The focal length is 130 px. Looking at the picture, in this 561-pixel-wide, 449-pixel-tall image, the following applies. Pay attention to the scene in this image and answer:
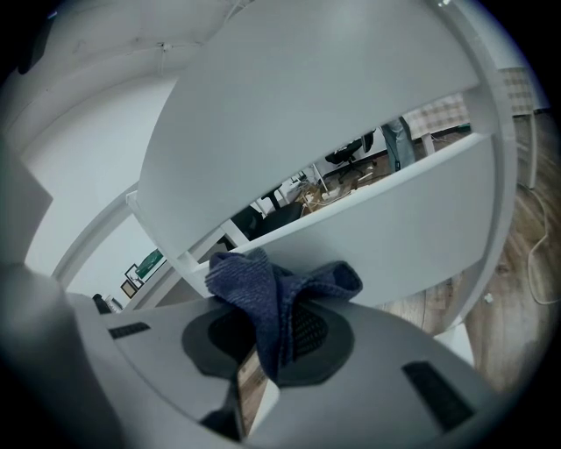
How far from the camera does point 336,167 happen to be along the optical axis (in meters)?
2.224

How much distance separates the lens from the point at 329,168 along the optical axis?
2329 mm

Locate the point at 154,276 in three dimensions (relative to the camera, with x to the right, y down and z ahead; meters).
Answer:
(-0.352, 0.152, 0.296)

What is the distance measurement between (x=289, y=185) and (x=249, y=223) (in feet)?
3.791

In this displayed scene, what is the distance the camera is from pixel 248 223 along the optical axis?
1206 millimetres

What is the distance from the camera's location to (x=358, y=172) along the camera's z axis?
1.712m

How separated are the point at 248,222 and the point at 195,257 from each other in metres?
0.823

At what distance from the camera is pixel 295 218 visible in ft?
2.767

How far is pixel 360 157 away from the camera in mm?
1879

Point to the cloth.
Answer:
(259, 280)

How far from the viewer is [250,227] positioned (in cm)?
120.6

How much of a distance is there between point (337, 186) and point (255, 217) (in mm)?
1345

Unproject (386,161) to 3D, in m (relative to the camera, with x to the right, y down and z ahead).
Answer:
(1.584, -0.898, 1.466)

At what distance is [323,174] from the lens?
245.5cm
